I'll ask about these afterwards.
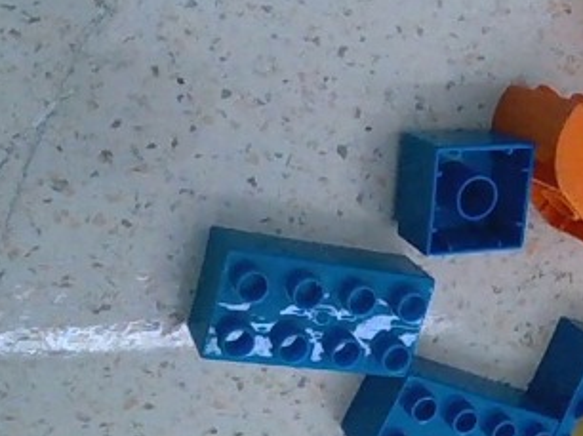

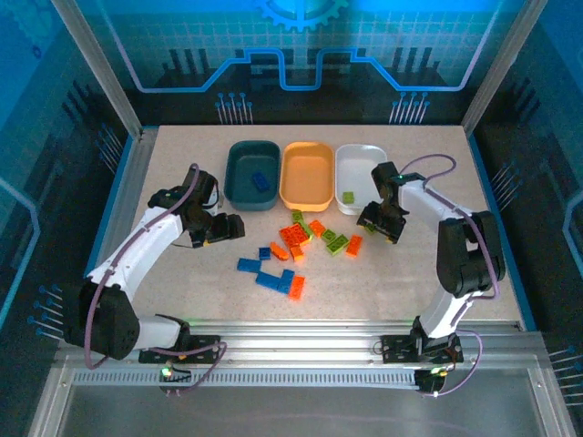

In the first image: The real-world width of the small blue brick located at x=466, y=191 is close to 4 cm.
